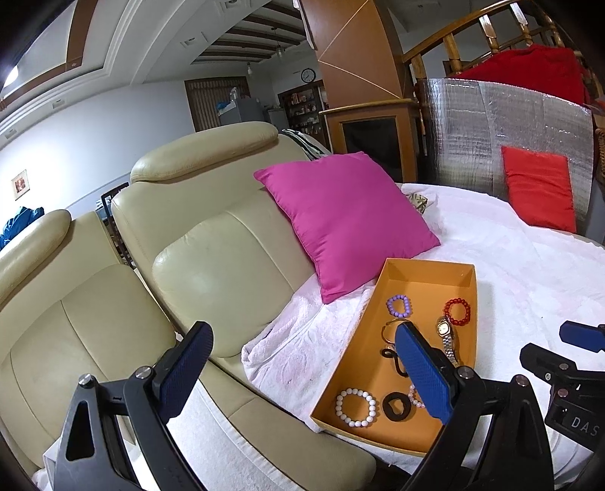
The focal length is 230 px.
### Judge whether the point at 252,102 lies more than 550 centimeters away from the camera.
No

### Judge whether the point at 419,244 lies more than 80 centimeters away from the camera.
No

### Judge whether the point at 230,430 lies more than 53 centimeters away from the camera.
No

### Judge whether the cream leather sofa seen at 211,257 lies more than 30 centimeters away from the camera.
Yes

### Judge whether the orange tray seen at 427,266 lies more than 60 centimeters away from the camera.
No

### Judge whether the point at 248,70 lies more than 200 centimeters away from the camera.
Yes

